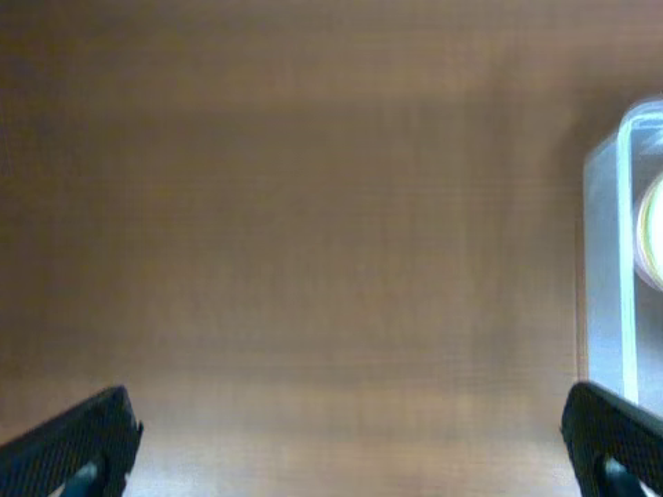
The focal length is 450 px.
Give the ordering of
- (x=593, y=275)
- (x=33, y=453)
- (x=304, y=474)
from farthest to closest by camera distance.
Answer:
(x=304, y=474) > (x=593, y=275) > (x=33, y=453)

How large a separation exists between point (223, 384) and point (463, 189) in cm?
29.7

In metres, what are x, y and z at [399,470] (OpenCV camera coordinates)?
(0.063, 0.205, 0.409)

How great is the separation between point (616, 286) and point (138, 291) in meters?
0.426

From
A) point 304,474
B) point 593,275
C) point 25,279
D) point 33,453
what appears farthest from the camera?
point 25,279

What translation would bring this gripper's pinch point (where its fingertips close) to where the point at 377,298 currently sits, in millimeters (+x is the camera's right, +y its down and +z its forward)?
(40, 14, 328)

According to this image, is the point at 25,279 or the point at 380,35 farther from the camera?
the point at 25,279

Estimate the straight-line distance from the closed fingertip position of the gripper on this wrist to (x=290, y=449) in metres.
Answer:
0.369

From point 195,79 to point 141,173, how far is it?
111 millimetres

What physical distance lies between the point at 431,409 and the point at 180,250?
28.8 cm

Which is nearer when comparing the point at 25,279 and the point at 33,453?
the point at 33,453

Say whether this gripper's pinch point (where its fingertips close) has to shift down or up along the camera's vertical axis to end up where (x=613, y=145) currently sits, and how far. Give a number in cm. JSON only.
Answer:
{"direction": "up", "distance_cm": 10.9}

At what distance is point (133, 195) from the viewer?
1.541 feet

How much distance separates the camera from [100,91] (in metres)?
0.484

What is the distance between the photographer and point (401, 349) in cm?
41.6

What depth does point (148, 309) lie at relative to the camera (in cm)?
45.9

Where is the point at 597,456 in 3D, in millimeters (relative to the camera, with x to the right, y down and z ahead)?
(50, 39, 81)

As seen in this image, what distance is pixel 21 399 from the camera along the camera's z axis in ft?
1.556

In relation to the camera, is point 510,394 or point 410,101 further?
point 410,101

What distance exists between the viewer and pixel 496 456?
1.299 ft

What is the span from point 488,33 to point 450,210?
0.175m

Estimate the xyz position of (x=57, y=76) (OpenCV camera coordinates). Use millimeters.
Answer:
(-293, -184, 493)

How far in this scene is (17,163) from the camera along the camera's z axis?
19.43 inches

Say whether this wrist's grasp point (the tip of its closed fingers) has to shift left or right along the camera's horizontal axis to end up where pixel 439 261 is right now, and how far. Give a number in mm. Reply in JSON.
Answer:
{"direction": "right", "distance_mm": 98}

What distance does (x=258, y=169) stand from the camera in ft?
1.476

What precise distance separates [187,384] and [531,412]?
0.326 meters

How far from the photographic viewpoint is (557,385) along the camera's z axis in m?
0.391
